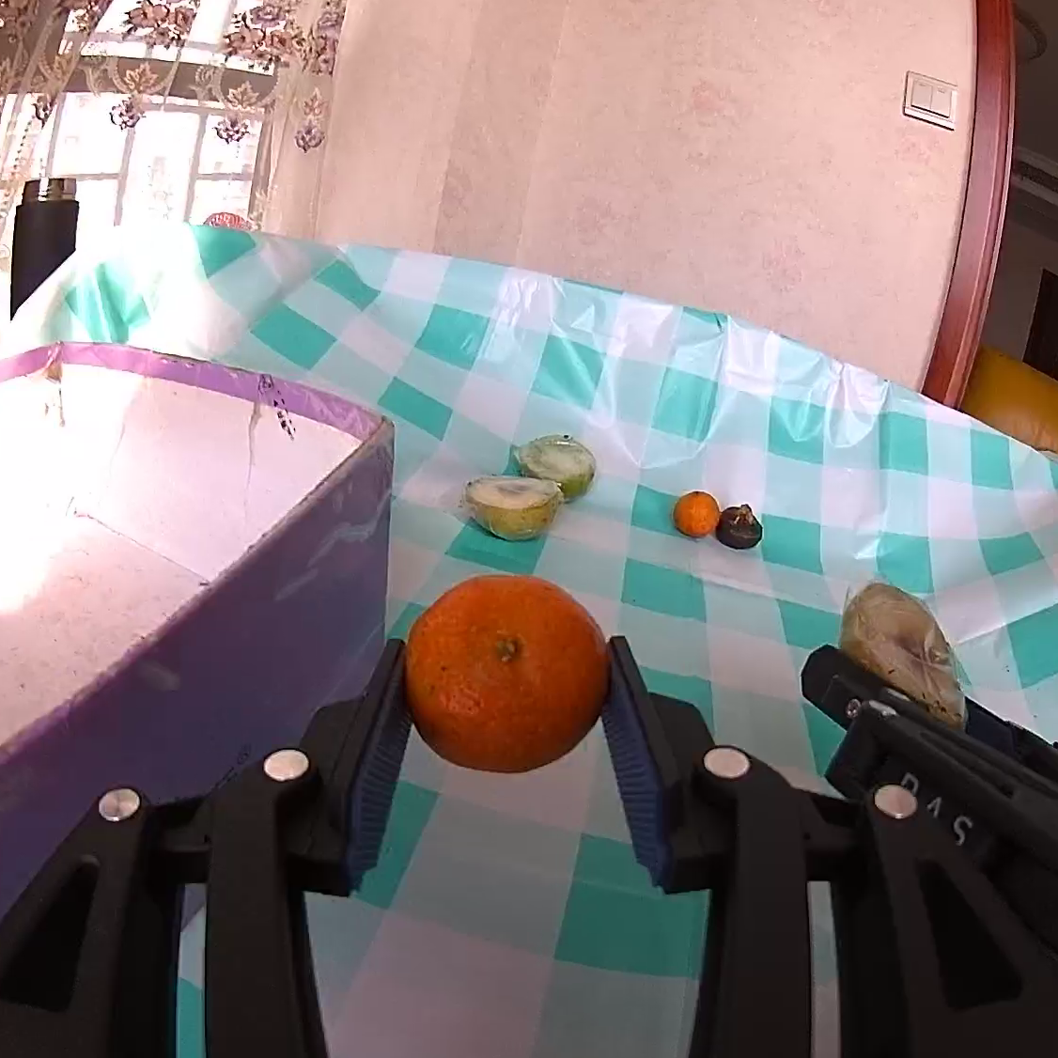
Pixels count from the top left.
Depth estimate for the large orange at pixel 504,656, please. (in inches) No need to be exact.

4 in.

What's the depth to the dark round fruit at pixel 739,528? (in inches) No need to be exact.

17 in.

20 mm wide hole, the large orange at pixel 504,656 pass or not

No.

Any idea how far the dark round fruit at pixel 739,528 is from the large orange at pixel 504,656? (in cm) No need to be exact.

38 cm.

